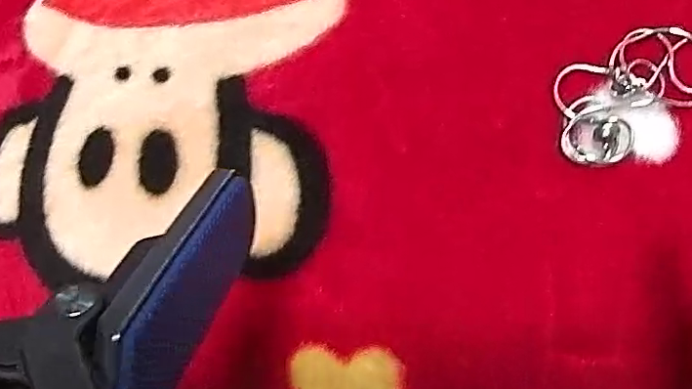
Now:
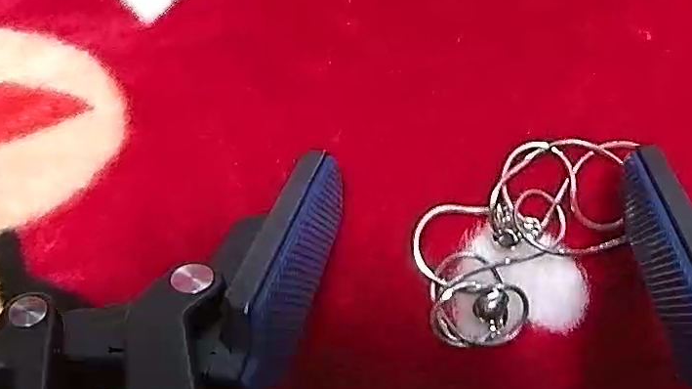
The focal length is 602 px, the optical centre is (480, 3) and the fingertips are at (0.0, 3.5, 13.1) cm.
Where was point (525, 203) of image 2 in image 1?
[635, 67]
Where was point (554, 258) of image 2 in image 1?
[655, 107]
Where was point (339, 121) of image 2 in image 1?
[507, 9]
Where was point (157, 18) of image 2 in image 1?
out of view
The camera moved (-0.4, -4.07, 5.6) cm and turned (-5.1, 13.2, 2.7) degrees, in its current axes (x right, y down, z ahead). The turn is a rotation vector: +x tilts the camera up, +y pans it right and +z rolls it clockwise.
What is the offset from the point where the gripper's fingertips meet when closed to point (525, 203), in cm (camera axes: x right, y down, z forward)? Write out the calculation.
In image 1: (635, 67)
Lens distortion: small
Corrected for the turn = (635, 67) rotated by (5.1, -13.2, -2.7) degrees = (494, 8)
Disparity in y = 8 - 203 = -195 px
Pixels from centre = 8 - 3 = 5 px
Depth = (focal length * move down - pixels from centre * move ahead) / disparity = (602 * (-4.07) - 5 * 5.6) / (-195) = (-2450.14 - 28) / (-195) = -2478.14 / (-195) = 12.7 cm
Right of the camera ≈ 1.0 cm
Down from the camera ≈ 4.4 cm
Offset = (right, down, depth) - fingertips = (1.0, 4.4, 12.7) - (0.0, 3.5, 13.1) = (1.0, 0.9, -0.4) cm
Between the fingers? yes
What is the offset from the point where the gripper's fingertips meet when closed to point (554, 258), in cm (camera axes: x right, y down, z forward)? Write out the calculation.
In image 1: (655, 107)
Lens distortion: noticeable, but triangulation still works here
Corrected for the turn = (655, 107) rotated by (5.1, -13.2, -2.7) degrees = (514, 45)
Disparity in y = 45 - 258 = -213 px
Pixels from centre = 45 - 3 = 42 px
Depth = (focal length * move down - pixels from centre * move ahead) / disparity = (602 * (-4.07) - 42 * 5.6) / (-213) = (-2450.14 - 235.2) / (-213) = -2685.34 / (-213) = 12.6 cm
Right of the camera ≈ 1.7 cm
Down from the camera ≈ 5.7 cm
Offset = (right, down, depth) - fingertips = (1.7, 5.7, 12.6) - (0.0, 3.5, 13.1) = (1.7, 2.2, -0.5) cm
Between the fingers? no
